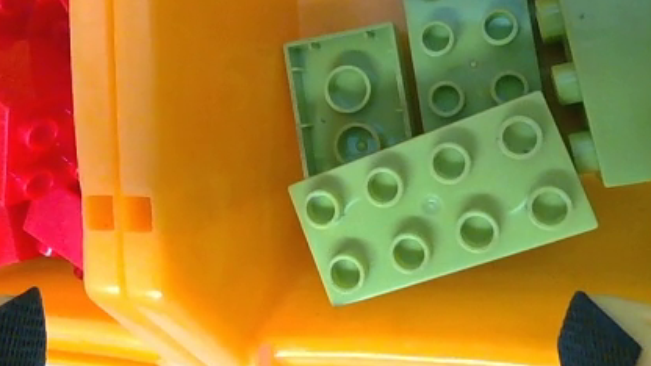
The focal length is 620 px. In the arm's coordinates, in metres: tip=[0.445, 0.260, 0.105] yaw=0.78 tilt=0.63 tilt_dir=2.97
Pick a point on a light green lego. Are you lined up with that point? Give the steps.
Light green lego: at (481, 190)
Where the gripper would land if lowered straight down: (387, 256)
Error right in the image ≈ 0.021 m
Error up in the image ≈ 0.016 m
Image right, in the arm's axes = (cos(yaw), sin(yaw)) = (cos(0.78), sin(0.78)) = (0.711, 0.703)
Image up, in the arm's axes = (-sin(yaw), cos(yaw)) = (-0.703, 0.711)
Move = error right · image right + error up · image up = 0.021 · (0.711, 0.703) + 0.016 · (-0.703, 0.711) = (0.004, 0.026) m
New position = tip + move = (0.445, 0.260) + (0.004, 0.026) = (0.449, 0.286) m
Distance to move = √(0.004² + 0.026²) = 0.026 m
Lined up (within 0.02 m)? 0.026 ≥ 0.02, so no
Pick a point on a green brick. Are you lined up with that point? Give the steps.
Green brick: at (474, 60)
Where the gripper would land if lowered straight down: (387, 256)
Error right in the image ≈ 0.018 m
Error up in the image ≈ 0.047 m
Image right, in the arm's axes = (cos(yaw), sin(yaw)) = (cos(0.78), sin(0.78)) = (0.711, 0.703)
Image up, in the arm's axes = (-sin(yaw), cos(yaw)) = (-0.703, 0.711)
Move = error right · image right + error up · image up = 0.018 · (0.711, 0.703) + 0.047 · (-0.703, 0.711) = (-0.020, 0.046) m
New position = tip + move = (0.445, 0.260) + (-0.020, 0.046) = (0.425, 0.306) m
Distance to move = √((-0.020)² + 0.046²) = 0.050 m
Lined up (within 0.02 m)? 0.050 ≥ 0.02, so no
